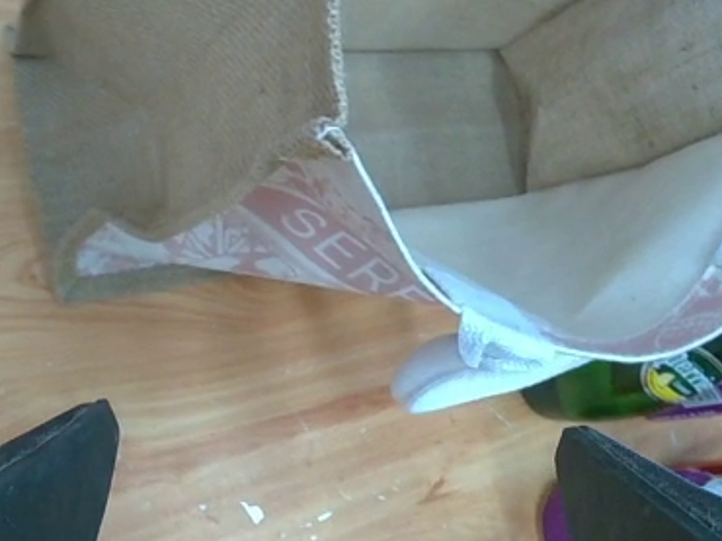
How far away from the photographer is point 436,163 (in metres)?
0.509

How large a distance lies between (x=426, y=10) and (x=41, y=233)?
0.266m

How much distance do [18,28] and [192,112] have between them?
0.433 ft

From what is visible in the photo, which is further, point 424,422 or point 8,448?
point 424,422

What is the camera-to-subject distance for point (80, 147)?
37.7 cm

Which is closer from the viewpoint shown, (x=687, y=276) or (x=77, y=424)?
(x=77, y=424)

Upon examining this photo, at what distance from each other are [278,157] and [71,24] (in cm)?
19.6

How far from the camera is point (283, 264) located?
1.161 feet

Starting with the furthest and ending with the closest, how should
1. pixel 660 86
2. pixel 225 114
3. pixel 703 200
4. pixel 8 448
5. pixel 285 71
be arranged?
pixel 660 86 → pixel 703 200 → pixel 225 114 → pixel 285 71 → pixel 8 448

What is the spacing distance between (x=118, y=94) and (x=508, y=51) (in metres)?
0.288

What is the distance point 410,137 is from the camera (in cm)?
50.4

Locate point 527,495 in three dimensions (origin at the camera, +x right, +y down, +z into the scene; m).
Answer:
(0.107, 0.145, 0.484)

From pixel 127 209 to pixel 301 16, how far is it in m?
0.175

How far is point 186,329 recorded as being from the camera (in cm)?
40.6

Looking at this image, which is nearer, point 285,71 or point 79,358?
point 285,71

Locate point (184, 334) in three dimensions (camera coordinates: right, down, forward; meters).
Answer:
(-0.095, 0.035, 0.404)

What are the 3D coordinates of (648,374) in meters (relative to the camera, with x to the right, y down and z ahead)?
(0.156, 0.057, 0.415)

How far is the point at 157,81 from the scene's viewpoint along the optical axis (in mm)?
332

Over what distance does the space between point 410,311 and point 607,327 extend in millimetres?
181

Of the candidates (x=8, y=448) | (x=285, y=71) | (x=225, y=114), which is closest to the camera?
(x=8, y=448)

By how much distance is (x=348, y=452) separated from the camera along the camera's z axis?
0.432m

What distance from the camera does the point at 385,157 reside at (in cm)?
49.1

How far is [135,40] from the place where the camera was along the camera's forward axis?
324 millimetres
